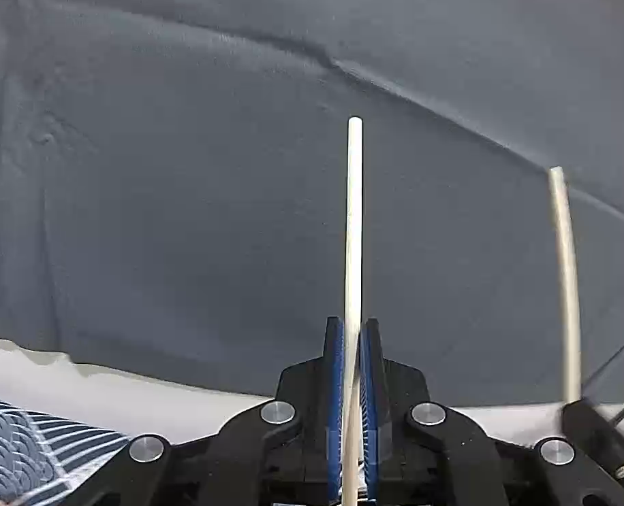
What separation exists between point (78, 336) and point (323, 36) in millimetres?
306

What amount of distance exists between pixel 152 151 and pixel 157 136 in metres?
0.010

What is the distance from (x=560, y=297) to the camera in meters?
0.374

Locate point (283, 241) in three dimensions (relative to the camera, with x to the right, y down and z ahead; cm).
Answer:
(-2.0, -0.8, 28.7)

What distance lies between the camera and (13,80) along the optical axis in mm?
192

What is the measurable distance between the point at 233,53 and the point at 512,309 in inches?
13.09

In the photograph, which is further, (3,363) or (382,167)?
(3,363)

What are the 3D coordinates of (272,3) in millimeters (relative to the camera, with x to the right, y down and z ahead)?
(-24, -131, 192)

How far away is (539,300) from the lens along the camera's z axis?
1.214ft

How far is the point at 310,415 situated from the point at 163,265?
9.12 inches

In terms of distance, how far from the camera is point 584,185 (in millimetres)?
291

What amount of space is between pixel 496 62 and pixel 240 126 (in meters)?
0.163

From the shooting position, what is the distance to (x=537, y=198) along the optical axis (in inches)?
11.48

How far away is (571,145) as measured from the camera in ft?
0.873

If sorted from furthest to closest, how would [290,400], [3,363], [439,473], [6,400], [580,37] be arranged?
1. [3,363]
2. [6,400]
3. [580,37]
4. [290,400]
5. [439,473]

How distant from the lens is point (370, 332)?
0.365 ft

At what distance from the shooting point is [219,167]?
0.247 m

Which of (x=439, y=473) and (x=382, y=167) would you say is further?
(x=382, y=167)

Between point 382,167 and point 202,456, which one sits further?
point 382,167

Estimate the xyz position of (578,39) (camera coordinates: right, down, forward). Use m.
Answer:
(0.179, -0.145, 0.215)

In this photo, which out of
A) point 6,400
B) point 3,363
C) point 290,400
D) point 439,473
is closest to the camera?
point 439,473

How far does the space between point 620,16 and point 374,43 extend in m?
0.193

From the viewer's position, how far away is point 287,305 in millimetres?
324
